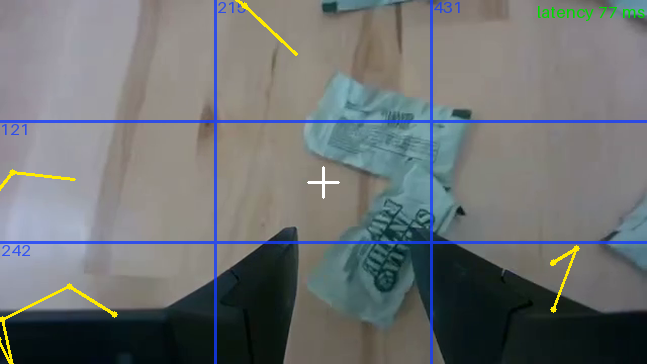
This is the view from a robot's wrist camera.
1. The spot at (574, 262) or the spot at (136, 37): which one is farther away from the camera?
the spot at (136, 37)
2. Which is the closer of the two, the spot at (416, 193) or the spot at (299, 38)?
the spot at (416, 193)
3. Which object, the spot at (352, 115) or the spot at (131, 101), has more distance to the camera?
the spot at (131, 101)
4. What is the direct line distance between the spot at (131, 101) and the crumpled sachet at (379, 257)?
13.5 centimeters
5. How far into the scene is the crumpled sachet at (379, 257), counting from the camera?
11.4 centimeters
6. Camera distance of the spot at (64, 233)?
14.3 centimeters
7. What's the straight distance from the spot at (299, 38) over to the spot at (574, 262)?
13.8 centimeters
